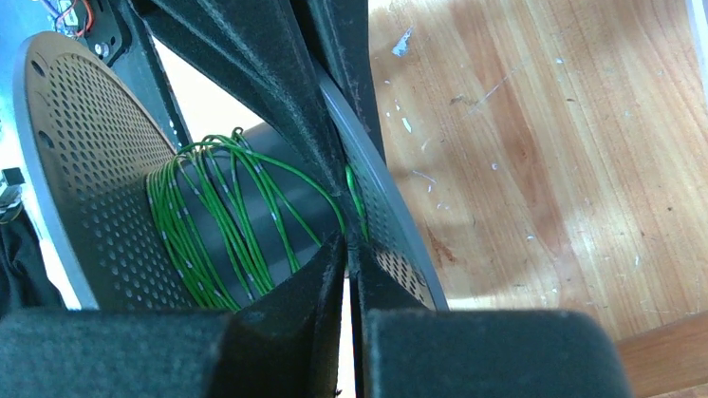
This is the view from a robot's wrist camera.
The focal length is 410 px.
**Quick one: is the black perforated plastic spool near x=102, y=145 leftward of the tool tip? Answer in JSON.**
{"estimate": true}

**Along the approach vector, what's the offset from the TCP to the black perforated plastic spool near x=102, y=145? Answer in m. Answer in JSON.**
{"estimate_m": 0.010}

